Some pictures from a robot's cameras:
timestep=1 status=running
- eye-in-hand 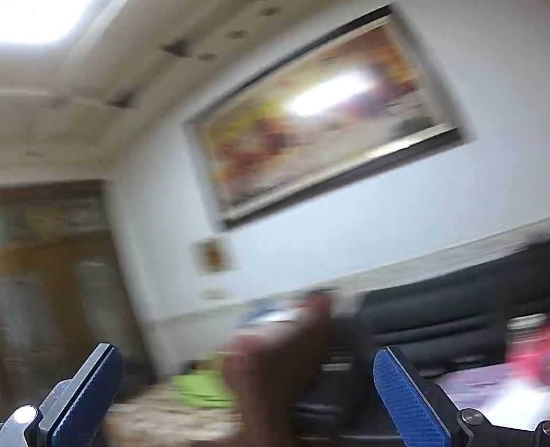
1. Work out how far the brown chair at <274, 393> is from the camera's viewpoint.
~133 cm
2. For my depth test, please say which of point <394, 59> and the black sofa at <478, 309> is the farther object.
point <394, 59>
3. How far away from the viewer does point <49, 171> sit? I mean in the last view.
~279 cm
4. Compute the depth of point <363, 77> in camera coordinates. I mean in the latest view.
~189 cm
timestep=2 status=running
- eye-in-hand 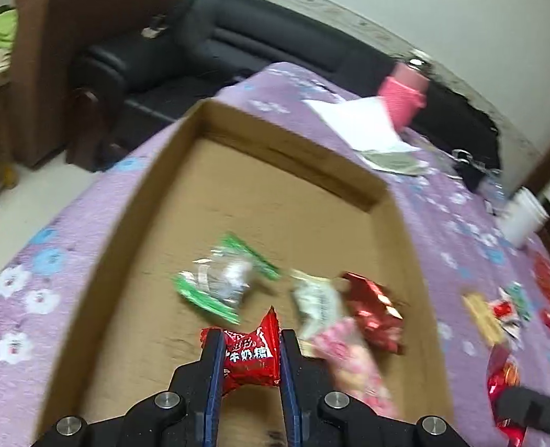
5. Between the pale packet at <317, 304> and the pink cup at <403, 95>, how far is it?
~52 cm
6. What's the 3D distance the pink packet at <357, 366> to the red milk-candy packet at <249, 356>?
~8 cm
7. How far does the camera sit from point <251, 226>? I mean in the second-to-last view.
~240 cm
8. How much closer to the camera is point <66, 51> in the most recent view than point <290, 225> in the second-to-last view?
132 cm
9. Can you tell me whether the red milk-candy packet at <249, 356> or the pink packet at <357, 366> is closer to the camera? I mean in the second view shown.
the red milk-candy packet
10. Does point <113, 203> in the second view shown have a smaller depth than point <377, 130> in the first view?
yes
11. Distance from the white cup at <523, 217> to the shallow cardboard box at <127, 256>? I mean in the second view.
~69 cm
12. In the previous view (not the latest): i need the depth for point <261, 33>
~221 cm
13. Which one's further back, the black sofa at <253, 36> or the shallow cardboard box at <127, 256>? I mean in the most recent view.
the black sofa
